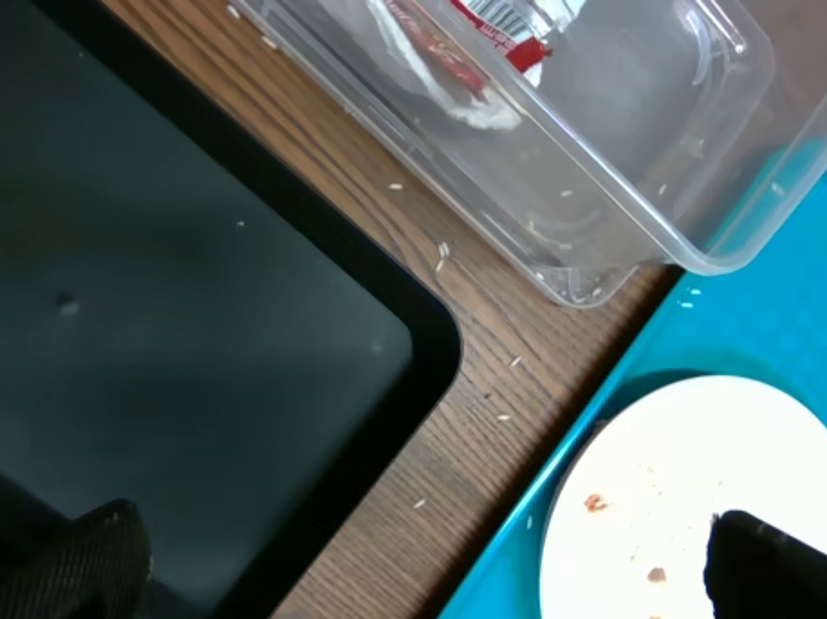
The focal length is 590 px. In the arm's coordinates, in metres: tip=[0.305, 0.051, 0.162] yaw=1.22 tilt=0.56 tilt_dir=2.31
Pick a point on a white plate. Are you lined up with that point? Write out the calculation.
White plate: pixel (719, 448)
Spot straight below the gripper: (320, 413)
Gap right in the image ≈ 0.201 m
Gap up in the image ≈ -0.020 m
Image right, in the arm's axes = (cos(yaw), sin(yaw)) = (cos(1.22), sin(1.22)) = (0.344, 0.939)
Image up, in the arm's axes = (-sin(yaw), cos(yaw)) = (-0.939, 0.344)
Move = gap right * image right + gap up * image up = 0.201 * (0.344, 0.939) + (-0.020) * (-0.939, 0.344) = (0.088, 0.182) m
Goal = tip + move = (0.305, 0.051) + (0.088, 0.182) = (0.393, 0.233) m
Distance to move = sqrt(0.088^2 + 0.182^2) = 0.202 m
Lined up (within 0.02 m)? 0.202 >= 0.02, so no
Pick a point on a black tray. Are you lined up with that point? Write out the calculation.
Black tray: pixel (145, 336)
Spot straight below the gripper: (320, 413)
Gap right in the image ≈ -0.071 m
Gap up in the image ≈ 0.032 m
Image right, in the arm's axes = (cos(yaw), sin(yaw)) = (cos(1.22), sin(1.22)) = (0.344, 0.939)
Image up, in the arm's axes = (-sin(yaw), cos(yaw)) = (-0.939, 0.344)
Move = gap right * image right + gap up * image up = -0.071 * (0.344, 0.939) + 0.032 * (-0.939, 0.344) = (-0.054, -0.056) m
Goal = tip + move = (0.305, 0.051) + (-0.054, -0.056) = (0.251, -0.005) m
Distance to move = sqrt((-0.054)^2 + (-0.056)^2) = 0.078 m
Lined up (within 0.02 m)? 0.078 >= 0.02, so no
